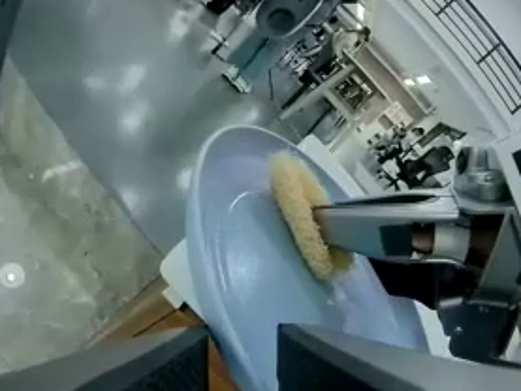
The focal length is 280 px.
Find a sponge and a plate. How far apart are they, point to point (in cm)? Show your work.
Sponge: at (299, 213), depth ≈ 19.0 cm
Plate: at (247, 264), depth ≈ 14.0 cm
Offset across the image ≈ 4.3 cm
Depth offset = 19.0 − 14.0 = 5.0 cm
Distance = √(offset across the image² + depth offset²) = √(4.3² + 5.0²) = 6.6 cm
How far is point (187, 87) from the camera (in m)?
1.462
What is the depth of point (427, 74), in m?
4.611
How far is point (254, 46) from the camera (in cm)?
180.0
